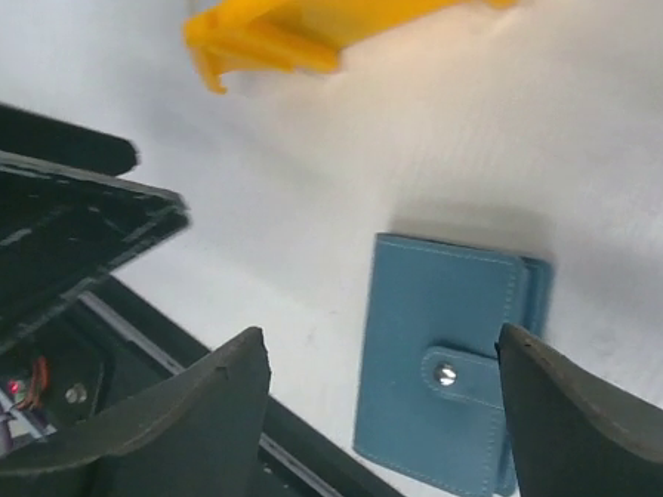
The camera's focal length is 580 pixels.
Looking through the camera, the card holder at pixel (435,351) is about 9.4 in away.
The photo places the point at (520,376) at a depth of 4.9 in.
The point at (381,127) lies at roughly 10.8 in from the camera.
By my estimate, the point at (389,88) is 10.6 in from the camera.
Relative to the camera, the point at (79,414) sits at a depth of 16.5 in.
